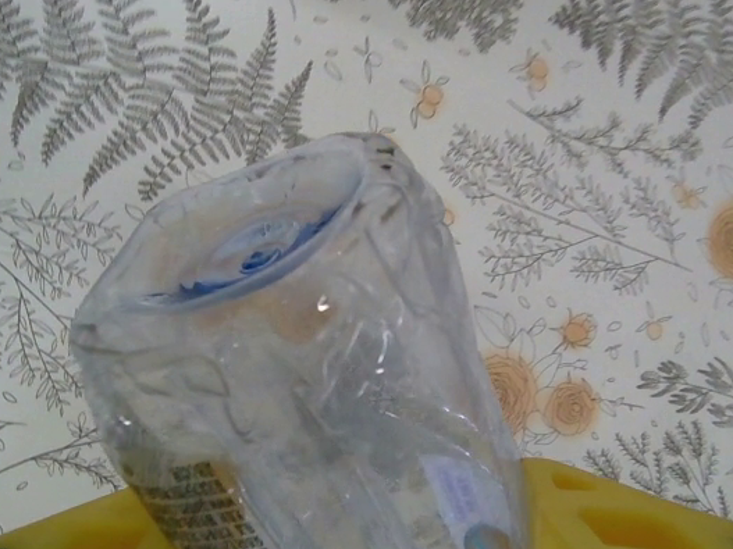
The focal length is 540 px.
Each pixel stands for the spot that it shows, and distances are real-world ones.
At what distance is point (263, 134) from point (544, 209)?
0.14 metres

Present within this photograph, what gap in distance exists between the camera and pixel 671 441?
28.5 cm

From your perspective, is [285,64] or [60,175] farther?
[285,64]

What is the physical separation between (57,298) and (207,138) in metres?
0.09

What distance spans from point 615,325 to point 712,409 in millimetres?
79

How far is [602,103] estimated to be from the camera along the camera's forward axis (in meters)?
0.29

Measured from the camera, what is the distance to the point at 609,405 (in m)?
0.28

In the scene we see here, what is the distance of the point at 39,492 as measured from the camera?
20.1 cm

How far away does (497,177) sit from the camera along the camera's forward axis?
26.6 cm

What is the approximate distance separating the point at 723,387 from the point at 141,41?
1.115 ft

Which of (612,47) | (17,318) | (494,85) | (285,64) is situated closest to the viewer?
(17,318)

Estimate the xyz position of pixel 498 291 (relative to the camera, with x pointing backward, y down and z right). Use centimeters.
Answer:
(-26.2, 0.8, 6.4)

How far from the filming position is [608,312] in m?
0.28

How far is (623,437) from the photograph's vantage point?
0.908 ft

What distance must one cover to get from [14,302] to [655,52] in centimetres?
33.5

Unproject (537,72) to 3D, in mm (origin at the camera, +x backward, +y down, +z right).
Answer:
(-276, -102, 86)

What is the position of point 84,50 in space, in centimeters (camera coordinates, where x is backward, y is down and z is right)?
(-21.7, -9.0, -11.3)

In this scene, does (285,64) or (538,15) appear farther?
(538,15)

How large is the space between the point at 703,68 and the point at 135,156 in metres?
0.30

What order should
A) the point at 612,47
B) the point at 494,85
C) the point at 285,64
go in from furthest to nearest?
1. the point at 612,47
2. the point at 494,85
3. the point at 285,64

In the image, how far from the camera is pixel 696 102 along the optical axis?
12.01 inches

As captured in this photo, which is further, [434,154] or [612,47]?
[612,47]

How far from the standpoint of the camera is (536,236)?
0.27 metres
